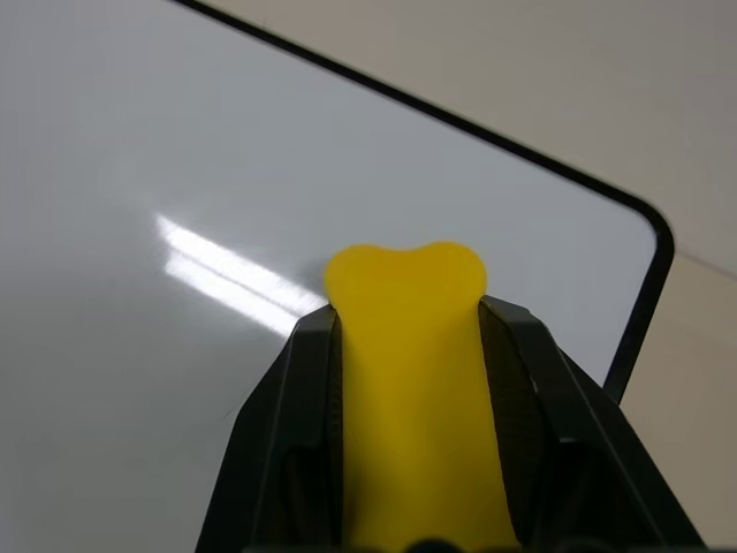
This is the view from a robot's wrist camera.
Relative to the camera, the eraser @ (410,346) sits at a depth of 91 mm.
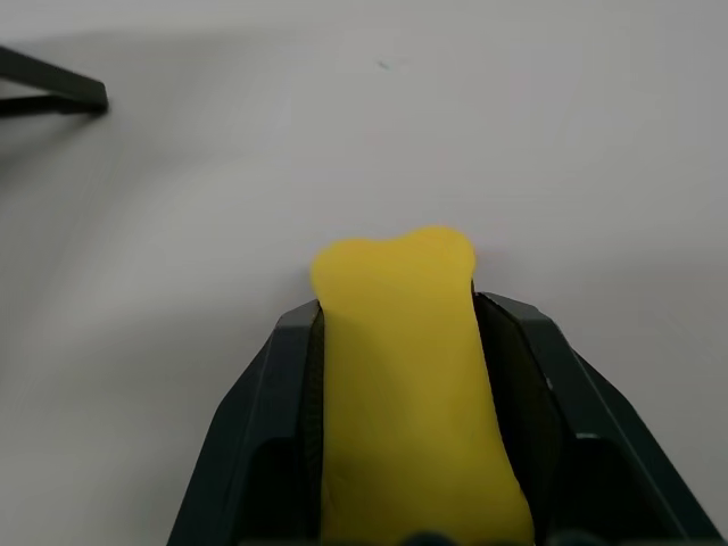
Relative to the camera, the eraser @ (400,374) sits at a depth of 82 mm.
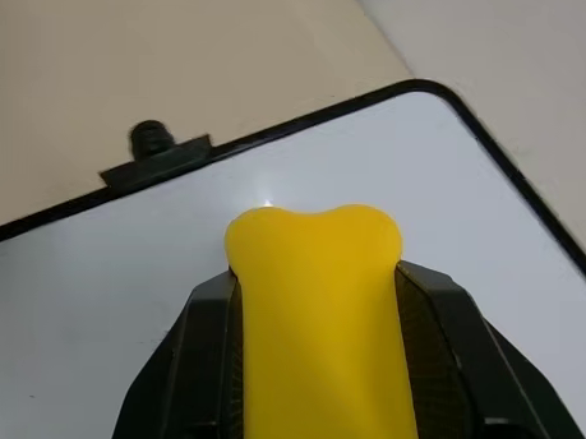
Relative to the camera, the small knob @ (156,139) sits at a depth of 134 mm.
